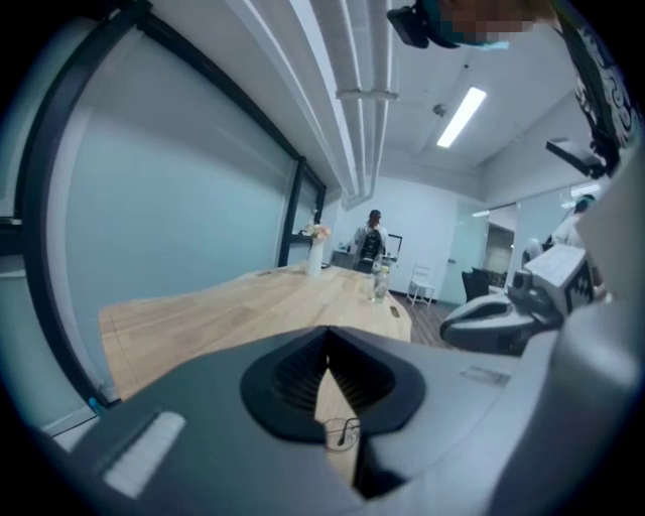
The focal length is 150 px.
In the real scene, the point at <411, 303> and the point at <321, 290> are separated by 9 ft, point to point.
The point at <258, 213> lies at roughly 4 ft from the camera.
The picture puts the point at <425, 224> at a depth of 10 ft.
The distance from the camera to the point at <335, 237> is 9 ft.
